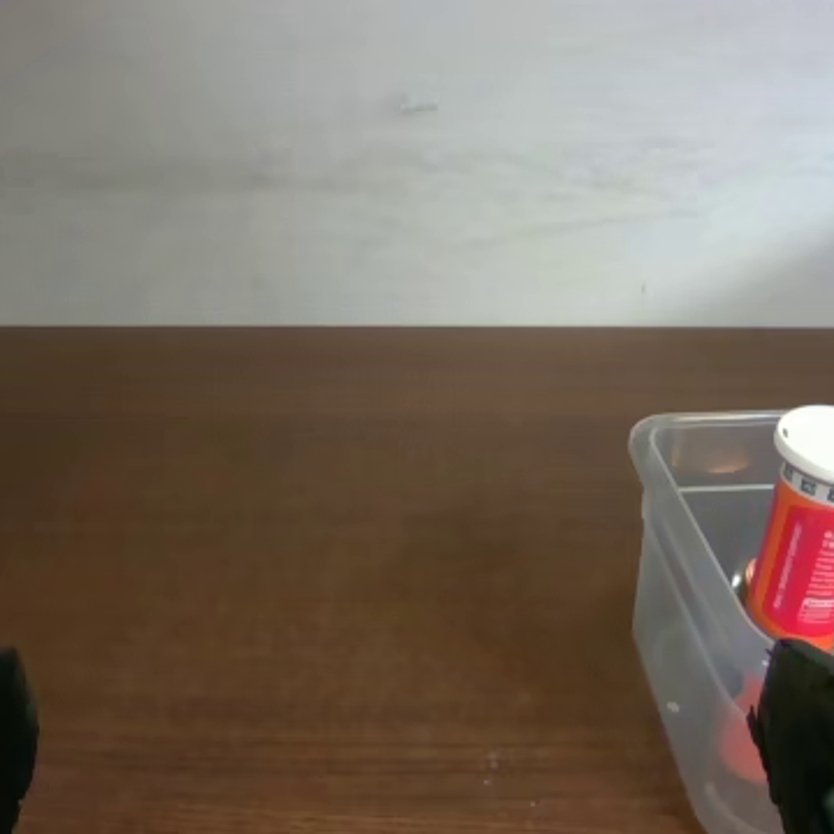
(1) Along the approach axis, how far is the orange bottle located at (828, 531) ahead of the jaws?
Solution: ~3.9 inches
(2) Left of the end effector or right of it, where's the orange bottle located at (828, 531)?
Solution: right
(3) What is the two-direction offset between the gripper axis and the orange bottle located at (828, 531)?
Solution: 4.5 inches to the right; 1.7 inches down
